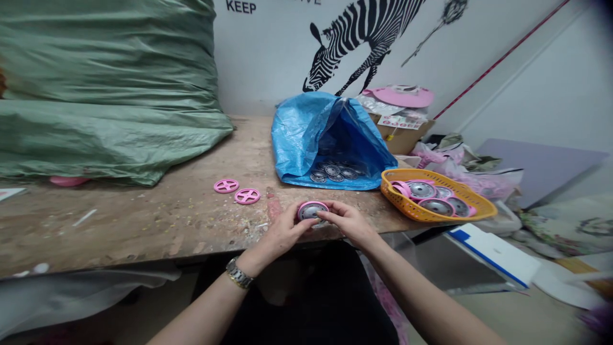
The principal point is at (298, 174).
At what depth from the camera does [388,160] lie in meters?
0.522

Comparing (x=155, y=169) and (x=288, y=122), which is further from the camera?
(x=288, y=122)

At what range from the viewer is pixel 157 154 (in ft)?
1.629

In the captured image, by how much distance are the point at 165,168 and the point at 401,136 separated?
1354 millimetres

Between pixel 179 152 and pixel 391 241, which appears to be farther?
pixel 391 241

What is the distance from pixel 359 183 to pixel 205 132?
0.649 metres

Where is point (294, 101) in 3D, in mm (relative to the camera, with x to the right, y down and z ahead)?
(-18, -484, 760)

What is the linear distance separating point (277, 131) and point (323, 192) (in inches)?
16.53

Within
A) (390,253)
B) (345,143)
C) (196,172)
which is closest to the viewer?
(390,253)

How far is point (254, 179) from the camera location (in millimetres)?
498

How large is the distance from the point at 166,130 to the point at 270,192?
473 millimetres

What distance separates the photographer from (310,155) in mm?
499

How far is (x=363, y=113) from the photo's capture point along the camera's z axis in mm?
527

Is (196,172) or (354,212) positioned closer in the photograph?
(354,212)

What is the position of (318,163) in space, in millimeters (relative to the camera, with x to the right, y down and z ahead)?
(80, -56, 590)

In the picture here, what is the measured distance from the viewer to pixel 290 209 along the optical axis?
0.948 feet

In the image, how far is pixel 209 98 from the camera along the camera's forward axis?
73.7 centimetres

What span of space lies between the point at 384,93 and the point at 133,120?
1.321 m

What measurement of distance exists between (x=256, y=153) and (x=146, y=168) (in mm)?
356

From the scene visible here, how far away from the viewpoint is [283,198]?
0.432m

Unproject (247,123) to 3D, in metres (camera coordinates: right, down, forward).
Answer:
(-0.342, -0.458, 1.033)

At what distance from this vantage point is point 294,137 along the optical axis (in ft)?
2.184

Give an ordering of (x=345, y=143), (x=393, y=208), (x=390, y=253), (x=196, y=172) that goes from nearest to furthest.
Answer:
(x=390, y=253), (x=393, y=208), (x=196, y=172), (x=345, y=143)
